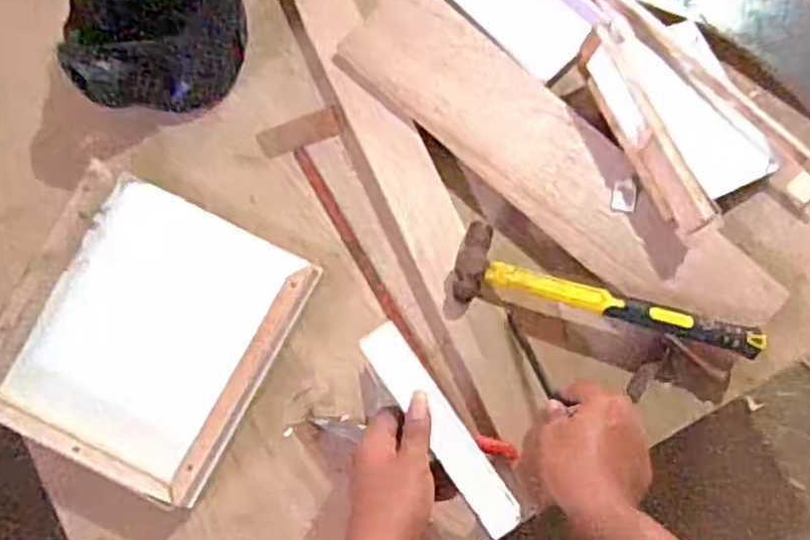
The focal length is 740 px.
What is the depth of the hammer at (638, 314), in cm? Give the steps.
Edges: (461, 246), (755, 360)
True span parallel to the image plane: about 29.3 cm
Apparent span = sqrt((755 - 461)^2 + (360 - 246)^2) = 315 px
Distance = focal length * true span / apparent span = 740 * 29.3 / 315 = 68.8 cm
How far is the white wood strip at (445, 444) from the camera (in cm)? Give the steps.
Edges: (371, 332), (511, 532)
True span parallel to the image plane: about 19.3 cm
Apparent span = sqrt((511 - 371)^2 + (532 - 332)^2) = 244 px
Distance = focal length * true span / apparent span = 740 * 19.3 / 244 = 58.5 cm
